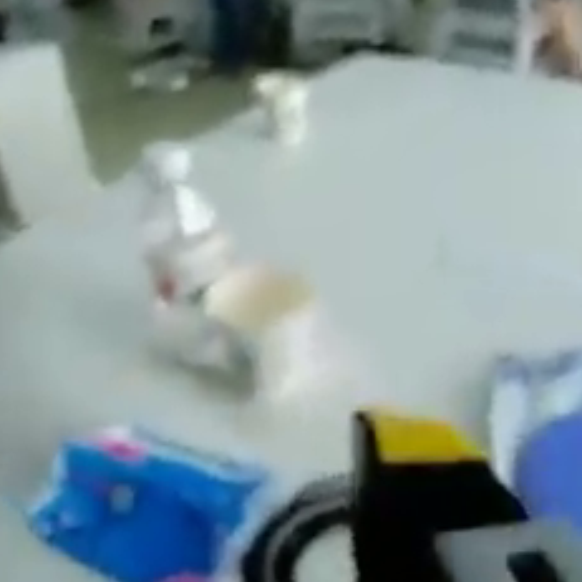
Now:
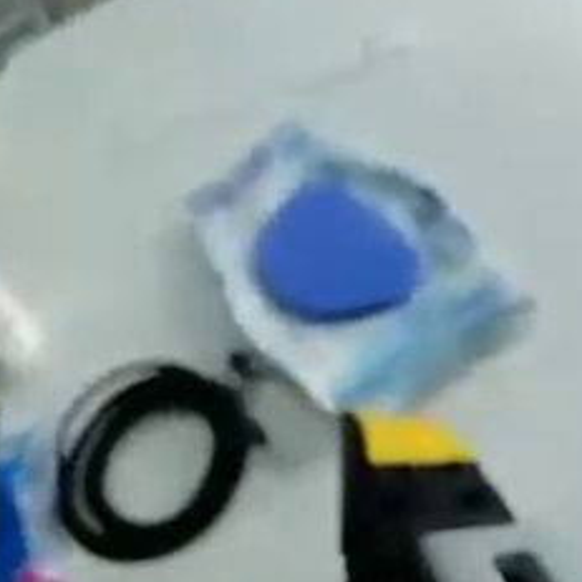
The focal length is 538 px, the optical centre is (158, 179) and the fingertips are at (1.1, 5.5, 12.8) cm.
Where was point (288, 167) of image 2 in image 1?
out of view
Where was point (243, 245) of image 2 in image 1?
[518, 428]
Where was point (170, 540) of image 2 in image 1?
out of view
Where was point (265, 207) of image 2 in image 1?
[551, 408]
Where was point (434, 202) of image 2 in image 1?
out of view
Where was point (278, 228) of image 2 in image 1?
[550, 432]
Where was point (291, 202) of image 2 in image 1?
[569, 417]
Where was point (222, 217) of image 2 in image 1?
[514, 392]
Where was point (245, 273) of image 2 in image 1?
[509, 453]
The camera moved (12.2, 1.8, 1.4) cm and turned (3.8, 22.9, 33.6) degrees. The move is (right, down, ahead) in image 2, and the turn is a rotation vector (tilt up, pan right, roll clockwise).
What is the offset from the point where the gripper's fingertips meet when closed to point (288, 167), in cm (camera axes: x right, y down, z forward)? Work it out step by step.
Same point in image 1: out of view, so can't triangulate
Depth by eye ≈ 34.7 cm
Right of the camera ≈ 8.6 cm
Down from the camera ≈ -0.8 cm
From the fingertips = (right, down, depth) - fingertips = (8.6, -0.8, 34.7) - (1.1, 5.5, 12.8) = (7.5, -6.3, 21.9) cm
Is that point where the fingertips would close? no
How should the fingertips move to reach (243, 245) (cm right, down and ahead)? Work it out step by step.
Same point in image 1: (518, 428)
Lens distortion: too large to triangulate
Depth by eye ≈ 32.4 cm
Right of the camera = (x - centre x) × depth / focal length = (243 - 158) × 32.4 / 538 = 5.1 cm
Down from the camera = (y - centre y) × depth / focal length = (245 - 179) × 32.4 / 538 = 4.0 cm
From the fingertips = (right, down, depth) - fingertips = (5.1, 4.0, 32.4) - (1.1, 5.5, 12.8) = (4.0, -1.5, 19.6) cm
Is that point where the fingertips would close? no
